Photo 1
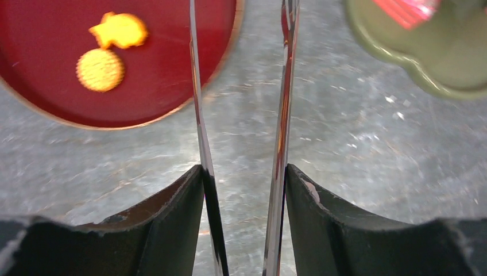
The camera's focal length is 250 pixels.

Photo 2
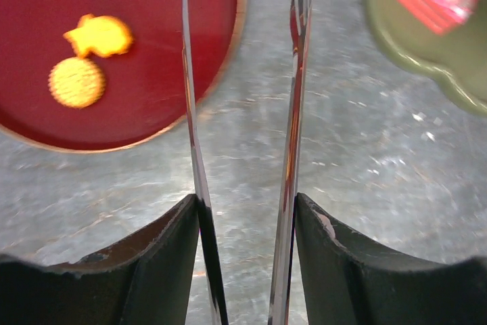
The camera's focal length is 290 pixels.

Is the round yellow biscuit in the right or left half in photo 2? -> left
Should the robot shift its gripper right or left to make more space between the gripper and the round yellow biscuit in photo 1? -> right
